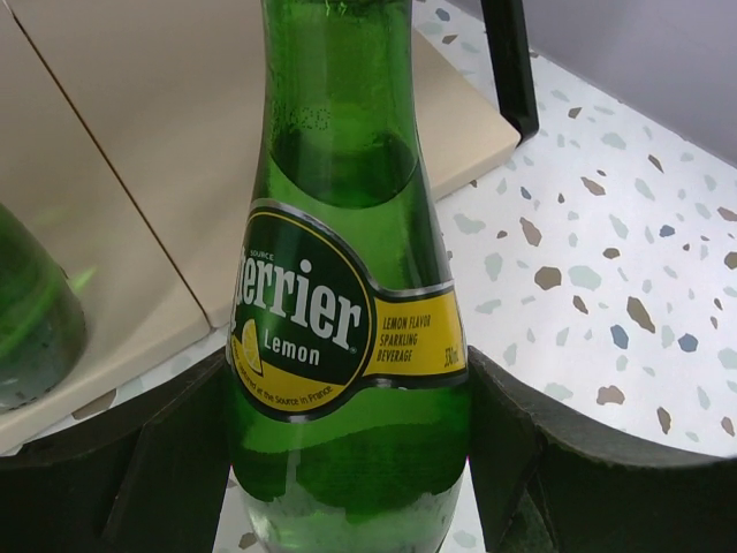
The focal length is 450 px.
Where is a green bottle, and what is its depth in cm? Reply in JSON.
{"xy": [347, 348], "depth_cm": 8.4}
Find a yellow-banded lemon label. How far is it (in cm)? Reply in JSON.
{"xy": [318, 333], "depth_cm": 8.3}
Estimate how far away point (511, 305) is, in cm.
27.9
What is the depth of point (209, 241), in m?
0.23
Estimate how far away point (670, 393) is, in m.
0.28
